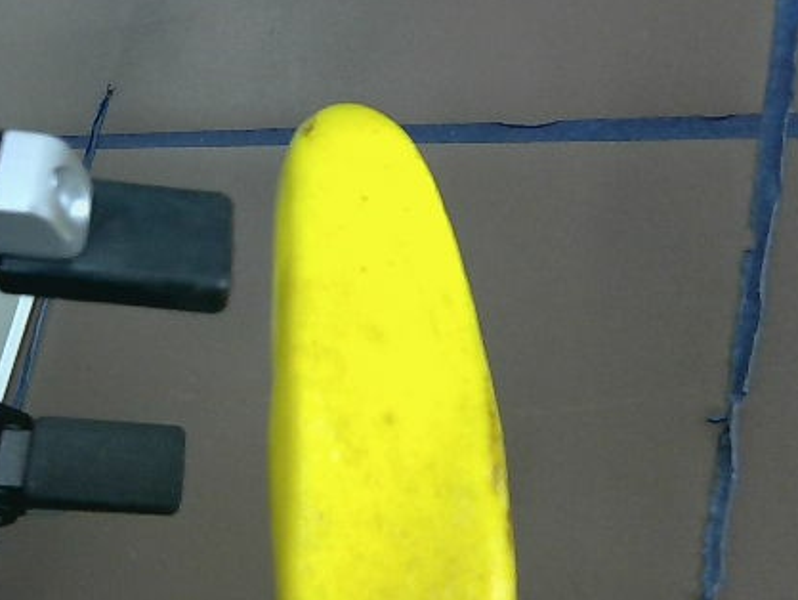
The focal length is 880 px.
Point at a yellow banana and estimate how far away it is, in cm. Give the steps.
Pixel: (390, 434)
Endpoints: (271, 418), (496, 410)
Apparent size = sqrt((496 - 271)**2 + (418 - 410)**2) = 225 px
True size ~ 3.4 cm
Depth = focal length * true size / apparent size = 880 * 3.4 / 225 = 13.3 cm
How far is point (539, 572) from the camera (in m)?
0.335
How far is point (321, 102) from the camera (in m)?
0.469
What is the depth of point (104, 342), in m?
0.517
